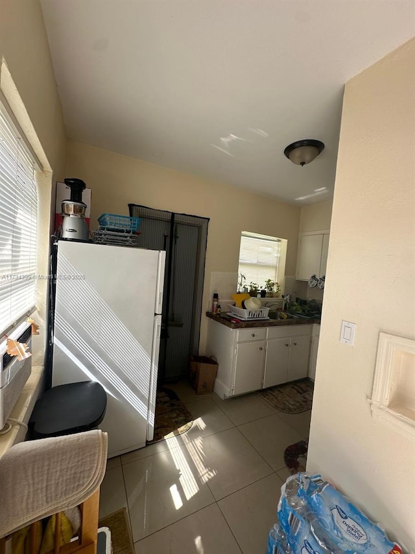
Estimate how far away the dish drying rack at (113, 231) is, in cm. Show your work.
Edge pixels: (93, 232), (140, 232)
Physical span ≈ 36.6 cm
Apparent span = 140 − 93 = 47 px
Focal length ≈ 220 px
Distance = focal length × physical span / apparent span = 220 × 36.6 / 47 = 171.3 cm
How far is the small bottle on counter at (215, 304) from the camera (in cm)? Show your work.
Edge pixels: (215, 292), (215, 313)
Physical span ≈ 27.7 cm
Apparent span = 313 − 292 = 21 px
Distance = focal length × physical span / apparent span = 220 × 27.7 / 21 = 290.2 cm
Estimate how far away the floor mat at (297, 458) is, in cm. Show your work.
Edge pixels: (295, 442), (295, 473)
Physical span ≈ 25.0 cm
Apparent span = 473 − 442 = 31 px
Distance = focal length × physical span / apparent span = 220 × 25.0 / 31 = 177.4 cm
